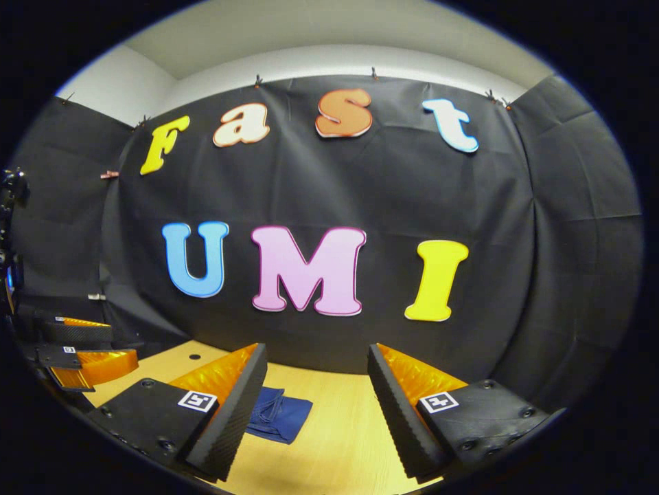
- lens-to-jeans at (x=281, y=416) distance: 0.418 metres
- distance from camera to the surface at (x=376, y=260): 0.649 metres
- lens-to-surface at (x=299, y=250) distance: 0.680 metres
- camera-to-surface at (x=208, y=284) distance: 0.732 metres
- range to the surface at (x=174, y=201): 0.740 metres
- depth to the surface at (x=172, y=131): 0.728 metres
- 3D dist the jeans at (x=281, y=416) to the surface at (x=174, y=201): 0.977 metres
